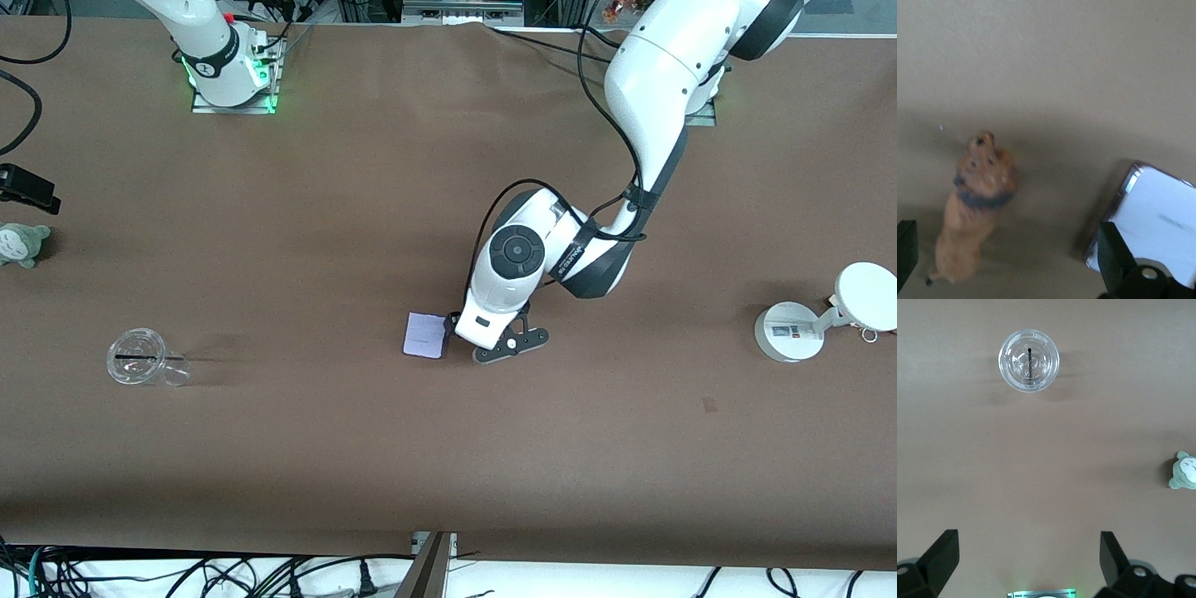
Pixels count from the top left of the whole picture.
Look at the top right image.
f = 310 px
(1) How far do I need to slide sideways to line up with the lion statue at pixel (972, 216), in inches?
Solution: 0.9 inches left
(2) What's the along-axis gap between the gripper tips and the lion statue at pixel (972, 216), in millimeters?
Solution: about 15 millimeters
